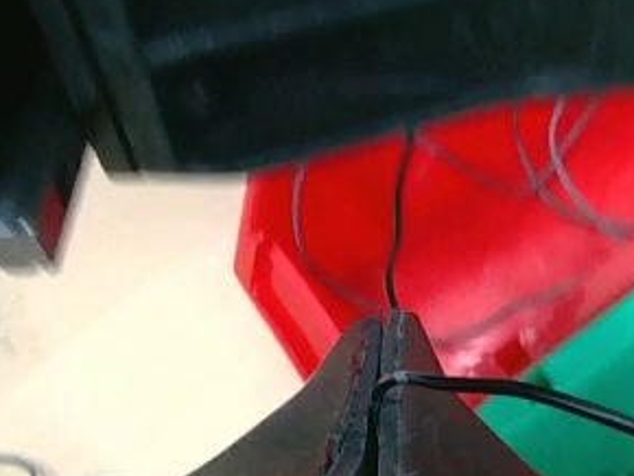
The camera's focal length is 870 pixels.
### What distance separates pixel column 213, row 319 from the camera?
Around 34.6 cm.

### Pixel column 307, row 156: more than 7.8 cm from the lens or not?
Yep.

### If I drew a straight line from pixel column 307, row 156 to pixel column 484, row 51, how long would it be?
Around 2.9 cm.

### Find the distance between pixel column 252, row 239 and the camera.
Around 29.4 cm.

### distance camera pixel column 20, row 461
Around 35.0 cm.

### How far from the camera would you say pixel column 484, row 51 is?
Around 12.1 cm.

